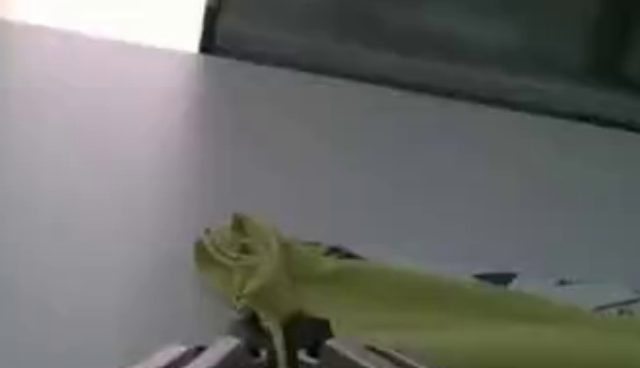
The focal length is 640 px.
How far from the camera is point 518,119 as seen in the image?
65.3 centimetres

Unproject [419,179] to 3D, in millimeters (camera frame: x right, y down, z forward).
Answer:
(63, -3, 428)

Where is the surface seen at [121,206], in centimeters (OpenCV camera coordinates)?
(-9.5, 1.1, 29.5)

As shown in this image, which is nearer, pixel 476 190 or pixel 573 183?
pixel 476 190

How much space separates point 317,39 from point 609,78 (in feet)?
2.45

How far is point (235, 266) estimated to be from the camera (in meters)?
0.25

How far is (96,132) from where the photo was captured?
1.216ft

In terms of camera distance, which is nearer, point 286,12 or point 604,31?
point 286,12

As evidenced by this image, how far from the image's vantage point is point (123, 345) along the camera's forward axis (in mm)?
208

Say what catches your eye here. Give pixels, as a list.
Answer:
- cloth [286,293]

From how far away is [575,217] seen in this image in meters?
0.42

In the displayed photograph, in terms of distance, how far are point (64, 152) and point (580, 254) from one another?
290 mm

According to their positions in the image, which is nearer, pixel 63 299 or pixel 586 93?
pixel 63 299

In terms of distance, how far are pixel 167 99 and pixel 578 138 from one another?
392 millimetres

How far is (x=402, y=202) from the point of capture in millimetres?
382

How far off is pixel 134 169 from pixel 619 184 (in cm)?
37.1

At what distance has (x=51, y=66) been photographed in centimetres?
46.9

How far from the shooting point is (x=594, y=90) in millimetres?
1345
